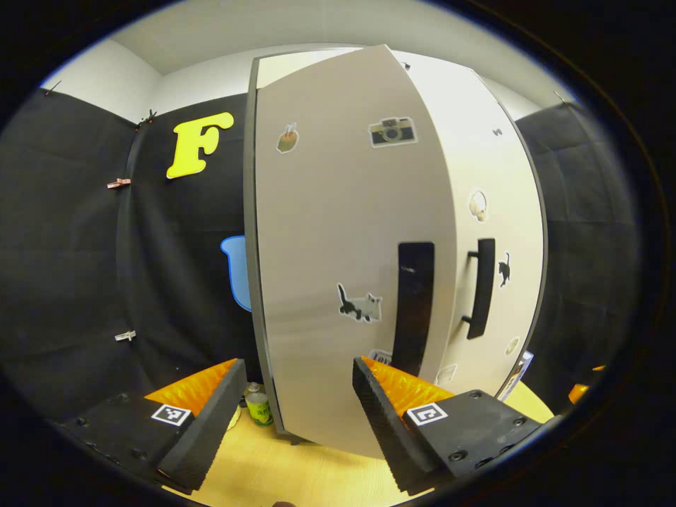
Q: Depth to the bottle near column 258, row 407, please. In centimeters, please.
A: Maybe 43.4 centimeters.
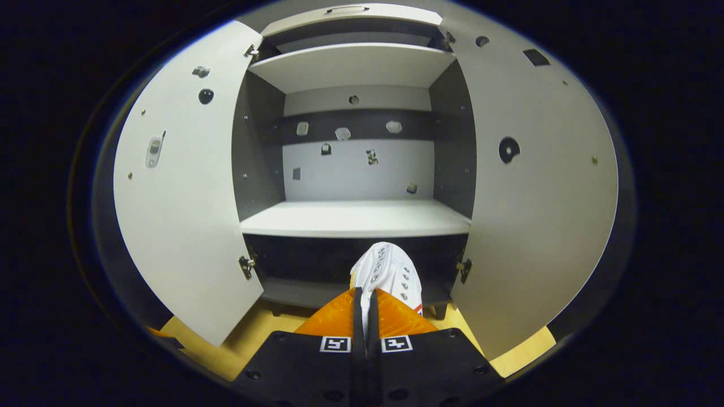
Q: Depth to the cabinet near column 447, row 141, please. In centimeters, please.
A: Maybe 41.4 centimeters.
